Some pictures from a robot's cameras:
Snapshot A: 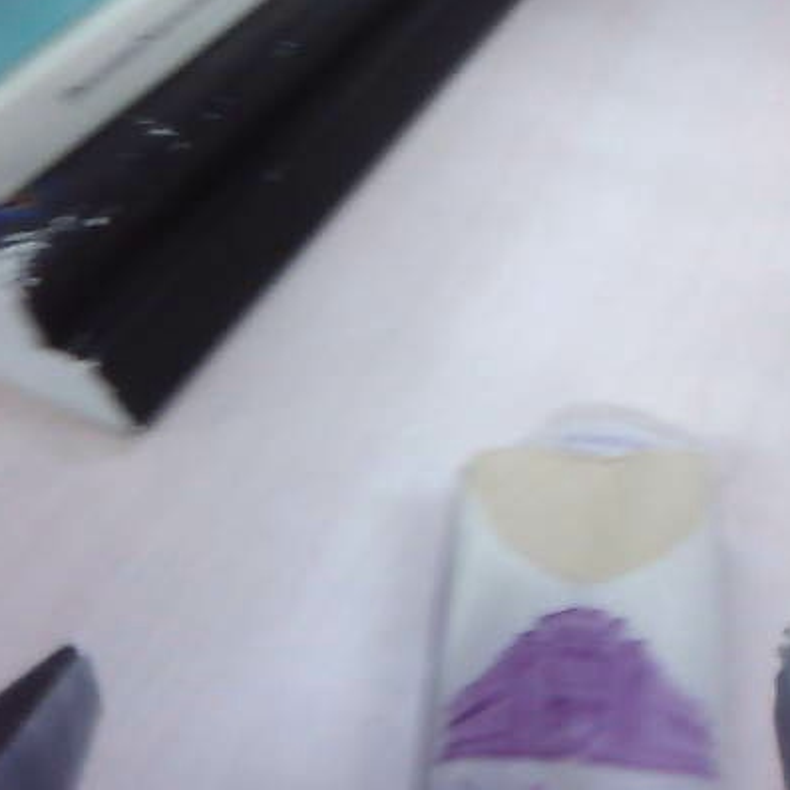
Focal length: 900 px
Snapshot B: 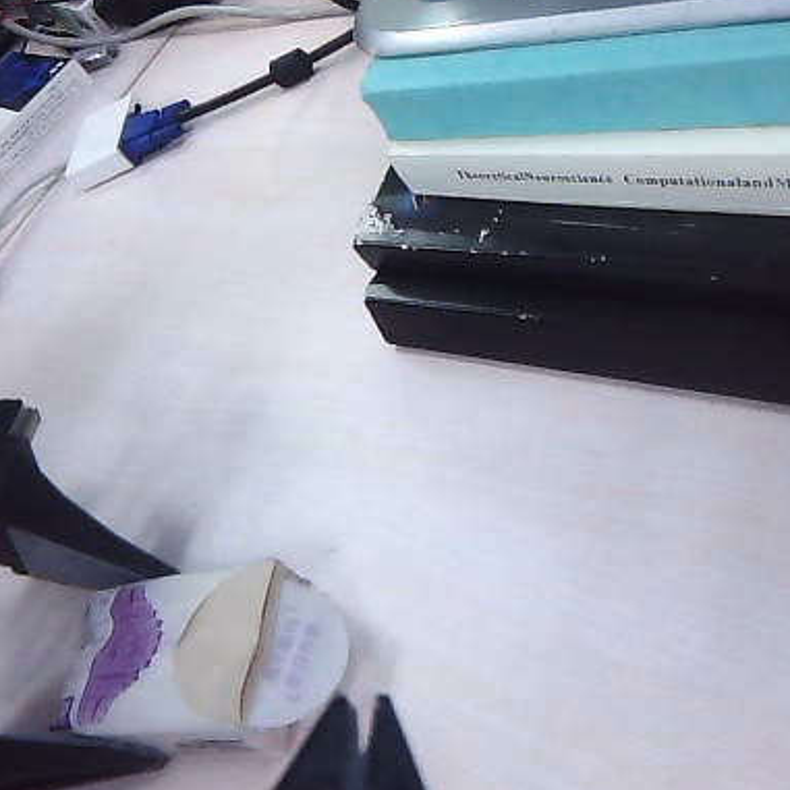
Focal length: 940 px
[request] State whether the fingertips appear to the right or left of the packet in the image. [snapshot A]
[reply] left
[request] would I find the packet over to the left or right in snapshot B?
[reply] left
